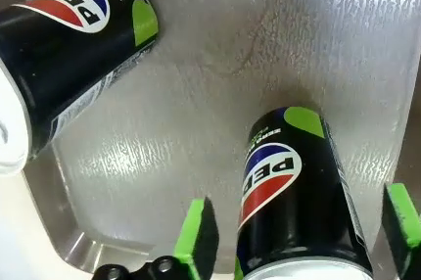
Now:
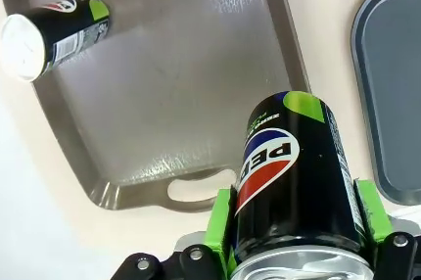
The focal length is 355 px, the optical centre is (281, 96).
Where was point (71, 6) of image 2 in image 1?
[101, 16]
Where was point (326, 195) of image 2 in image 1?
on the gripper
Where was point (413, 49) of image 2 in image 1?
out of view
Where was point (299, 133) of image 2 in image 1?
moved
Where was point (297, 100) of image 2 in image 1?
moved
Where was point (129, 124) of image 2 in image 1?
[139, 189]
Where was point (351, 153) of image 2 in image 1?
hidden
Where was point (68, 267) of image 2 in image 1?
[10, 279]
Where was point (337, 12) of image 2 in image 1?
out of view
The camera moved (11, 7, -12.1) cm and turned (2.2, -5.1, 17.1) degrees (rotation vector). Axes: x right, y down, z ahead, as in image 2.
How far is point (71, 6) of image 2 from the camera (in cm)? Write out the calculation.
In image 1: (101, 16)
Lens distortion: too large to triangulate
Estimated depth ≈ 25.8 cm
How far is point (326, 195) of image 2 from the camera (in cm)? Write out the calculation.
In image 1: it moves with the camera, so can't triangulate
Estimated depth ≈ 12.9 cm
